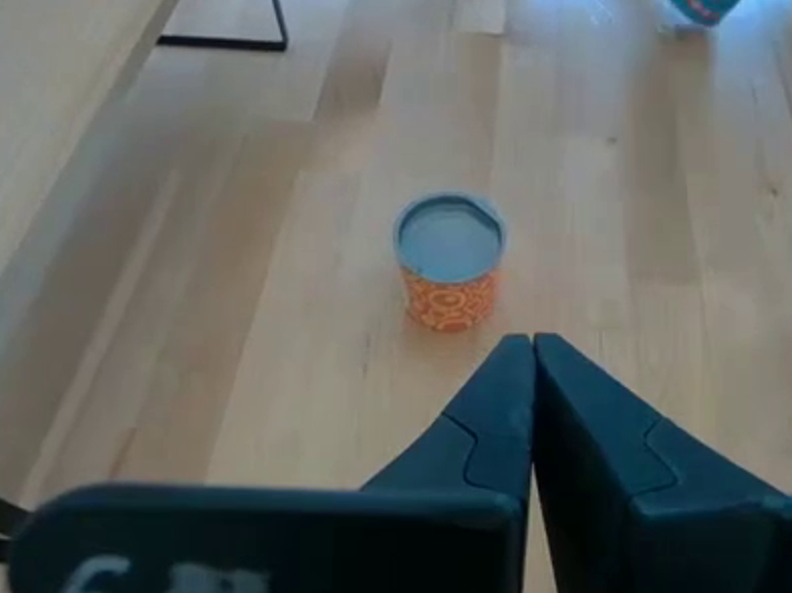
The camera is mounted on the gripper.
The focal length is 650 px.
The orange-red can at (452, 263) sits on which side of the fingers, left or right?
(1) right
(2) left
2

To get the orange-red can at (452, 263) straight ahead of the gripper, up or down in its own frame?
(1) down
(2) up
1

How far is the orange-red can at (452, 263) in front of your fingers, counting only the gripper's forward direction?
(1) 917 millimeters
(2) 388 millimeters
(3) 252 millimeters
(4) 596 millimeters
3

